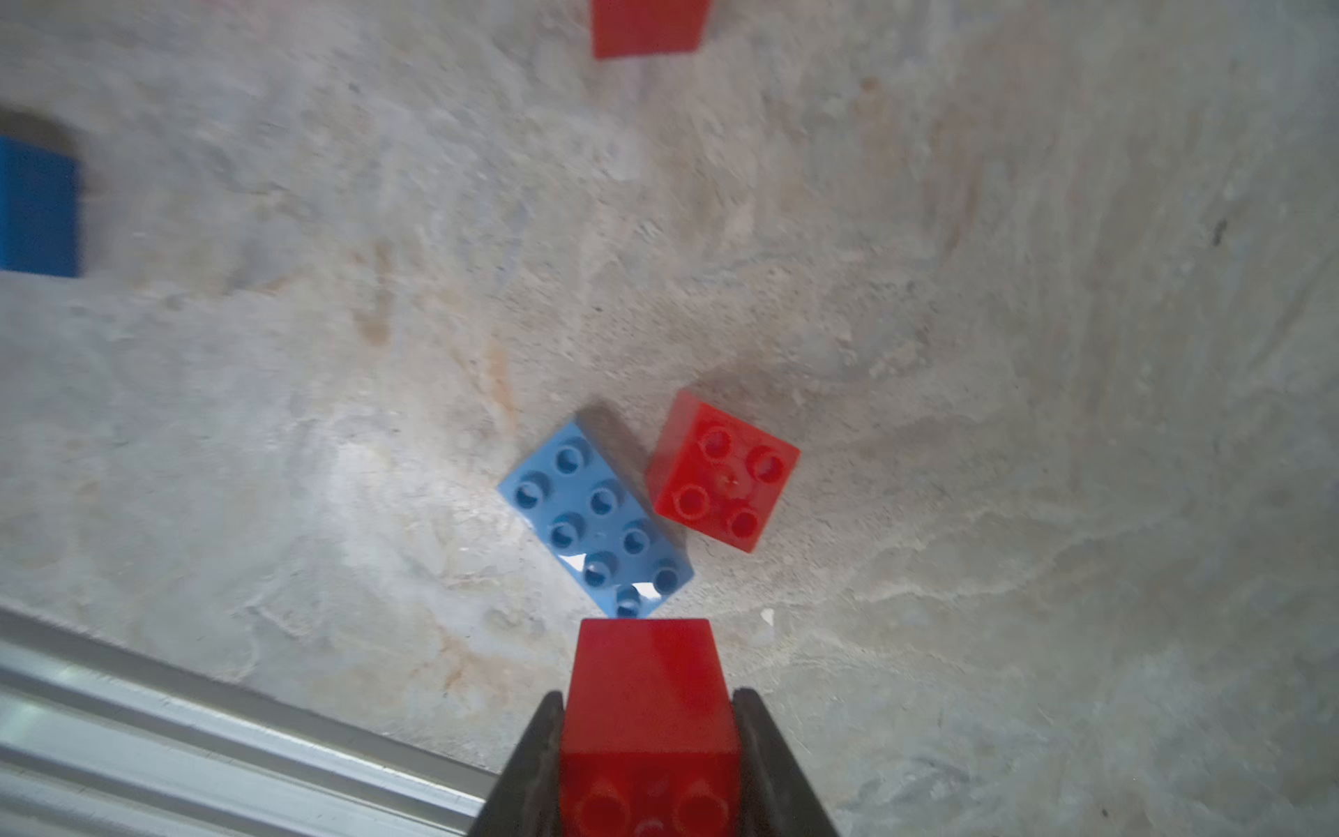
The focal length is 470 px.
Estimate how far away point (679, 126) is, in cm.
14.6
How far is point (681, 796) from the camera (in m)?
0.078
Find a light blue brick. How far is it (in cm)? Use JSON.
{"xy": [565, 489], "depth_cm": 14.6}
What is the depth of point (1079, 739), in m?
0.209
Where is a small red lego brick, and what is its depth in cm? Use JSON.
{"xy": [634, 27], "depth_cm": 12.8}
